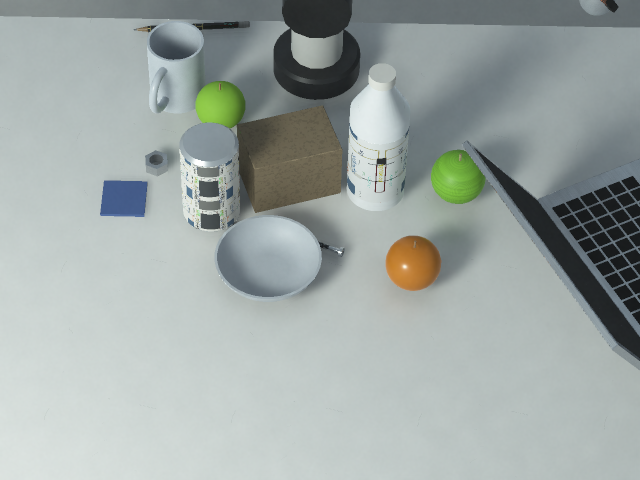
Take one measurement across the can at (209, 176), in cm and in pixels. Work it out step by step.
True span ≈ 6.5 cm
Edges: (181, 177), (239, 176)
Apparent span = √((239 − 181)² + (177 − 176)²) = 58 px
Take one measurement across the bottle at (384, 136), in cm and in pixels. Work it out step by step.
True span ≈ 6.5 cm
Edges: (349, 135), (407, 138)
Apparent span = √((407 − 349)² + (138 − 135)²) = 58 px
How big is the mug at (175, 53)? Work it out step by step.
True span ≈ 10.9 cm
Edges: (174, 21), (178, 112)
Apparent span = √((178 − 174)² + (112 − 21)²) = 91 px
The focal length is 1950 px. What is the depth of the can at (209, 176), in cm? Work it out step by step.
Distance from the camera = focal length × true span / apparent span = 1950 × 6.5 / 58 = 218.5 cm
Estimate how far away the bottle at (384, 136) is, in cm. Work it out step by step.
Distance from the camera = focal length × true span / apparent span = 1950 × 6.5 / 58 = 218.5 cm
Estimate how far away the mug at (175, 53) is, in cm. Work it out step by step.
Distance from the camera = focal length × true span / apparent span = 1950 × 10.9 / 91 = 233.6 cm
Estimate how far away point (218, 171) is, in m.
2.155
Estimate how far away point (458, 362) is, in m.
2.130
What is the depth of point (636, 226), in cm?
223.8
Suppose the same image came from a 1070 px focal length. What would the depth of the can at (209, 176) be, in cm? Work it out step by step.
Distance from the camera = focal length × true span / apparent span = 1070 × 6.5 / 58 = 119.9 cm
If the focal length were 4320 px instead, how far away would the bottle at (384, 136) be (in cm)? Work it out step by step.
Distance from the camera = focal length × true span / apparent span = 4320 × 6.5 / 58 = 484.1 cm
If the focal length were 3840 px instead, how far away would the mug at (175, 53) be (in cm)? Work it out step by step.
Distance from the camera = focal length × true span / apparent span = 3840 × 10.9 / 91 = 460.0 cm
